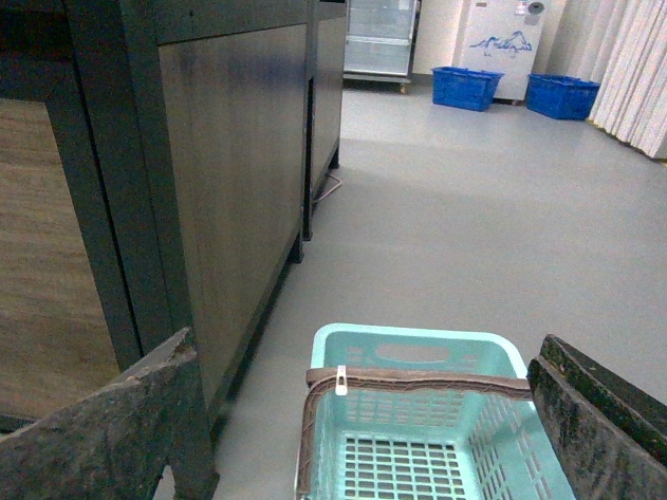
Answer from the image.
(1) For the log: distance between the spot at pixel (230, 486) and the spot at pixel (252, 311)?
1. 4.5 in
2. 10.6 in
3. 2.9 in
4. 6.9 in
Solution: 2
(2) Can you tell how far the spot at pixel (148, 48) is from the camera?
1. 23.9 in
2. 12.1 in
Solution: 2
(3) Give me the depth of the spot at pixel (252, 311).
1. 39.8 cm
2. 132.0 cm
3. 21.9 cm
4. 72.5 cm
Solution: 4
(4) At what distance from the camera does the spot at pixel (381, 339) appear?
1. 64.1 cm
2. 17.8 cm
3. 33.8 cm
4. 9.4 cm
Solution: 1
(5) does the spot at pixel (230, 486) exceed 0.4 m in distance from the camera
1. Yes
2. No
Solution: 1
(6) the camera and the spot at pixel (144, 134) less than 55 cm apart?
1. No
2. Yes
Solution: 2
